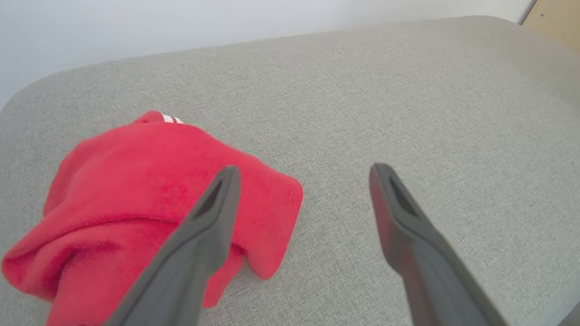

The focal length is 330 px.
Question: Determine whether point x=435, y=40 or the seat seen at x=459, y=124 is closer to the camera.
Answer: The seat seen at x=459, y=124.

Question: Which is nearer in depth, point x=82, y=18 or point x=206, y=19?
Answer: Point x=82, y=18.

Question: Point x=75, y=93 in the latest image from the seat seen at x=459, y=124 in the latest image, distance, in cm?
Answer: About 42.9 centimeters.

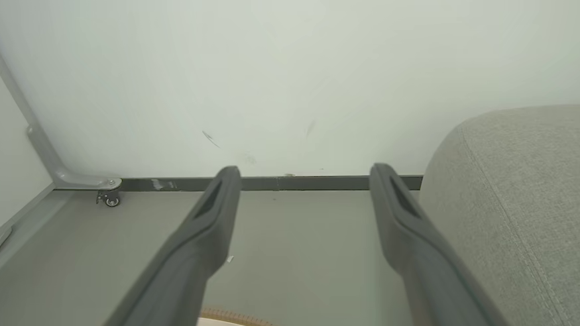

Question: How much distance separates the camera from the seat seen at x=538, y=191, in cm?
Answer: About 29.3 centimeters.

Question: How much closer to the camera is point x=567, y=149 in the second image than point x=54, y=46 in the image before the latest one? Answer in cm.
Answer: 27.5 centimeters.

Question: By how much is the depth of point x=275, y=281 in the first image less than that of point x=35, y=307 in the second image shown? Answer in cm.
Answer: 43.3 centimeters.

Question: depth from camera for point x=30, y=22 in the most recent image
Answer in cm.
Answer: About 70.8 centimeters.

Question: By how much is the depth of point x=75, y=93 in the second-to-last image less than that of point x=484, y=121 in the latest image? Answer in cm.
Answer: 8.6 centimeters.

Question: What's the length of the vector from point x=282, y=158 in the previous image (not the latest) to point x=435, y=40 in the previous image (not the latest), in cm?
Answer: About 39.9 centimeters.

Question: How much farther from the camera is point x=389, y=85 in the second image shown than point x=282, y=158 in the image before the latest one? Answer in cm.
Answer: 35.4 centimeters.

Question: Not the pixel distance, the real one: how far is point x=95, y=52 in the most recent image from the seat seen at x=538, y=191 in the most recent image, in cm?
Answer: About 83.9 centimeters.

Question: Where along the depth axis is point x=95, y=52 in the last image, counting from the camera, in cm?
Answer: About 73.0 centimeters.

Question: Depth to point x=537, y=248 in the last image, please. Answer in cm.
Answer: About 25.8 centimeters.

